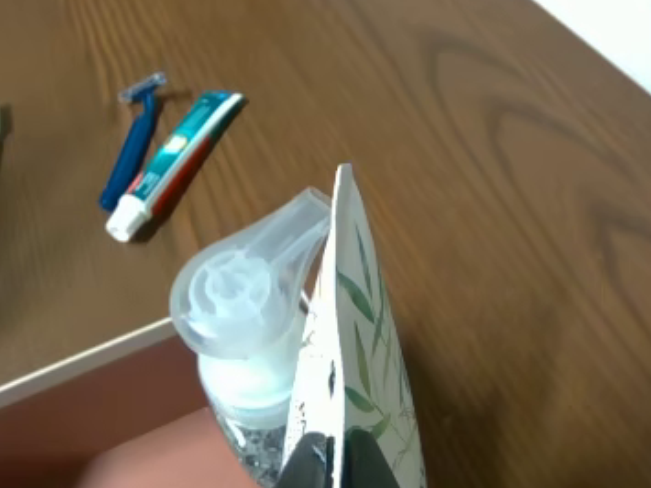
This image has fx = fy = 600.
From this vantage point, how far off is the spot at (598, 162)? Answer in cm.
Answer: 39.1 centimeters
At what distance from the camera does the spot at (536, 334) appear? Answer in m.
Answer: 0.326 meters
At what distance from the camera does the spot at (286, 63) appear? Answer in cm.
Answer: 47.4 centimeters
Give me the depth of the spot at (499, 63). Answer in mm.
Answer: 454 millimeters
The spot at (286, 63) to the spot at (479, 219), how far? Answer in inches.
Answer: 8.1 inches
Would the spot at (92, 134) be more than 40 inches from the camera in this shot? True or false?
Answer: False
